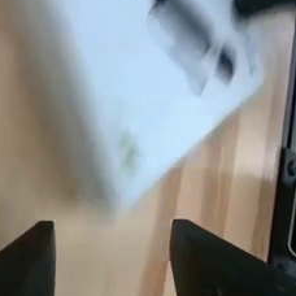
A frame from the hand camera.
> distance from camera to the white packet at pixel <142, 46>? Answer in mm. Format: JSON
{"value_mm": 152}
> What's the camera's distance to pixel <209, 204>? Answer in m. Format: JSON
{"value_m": 0.196}
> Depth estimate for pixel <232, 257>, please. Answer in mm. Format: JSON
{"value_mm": 85}
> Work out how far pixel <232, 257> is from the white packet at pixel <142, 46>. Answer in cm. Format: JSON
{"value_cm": 9.1}
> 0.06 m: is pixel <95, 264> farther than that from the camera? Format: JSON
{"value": true}
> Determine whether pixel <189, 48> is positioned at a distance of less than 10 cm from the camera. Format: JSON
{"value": false}
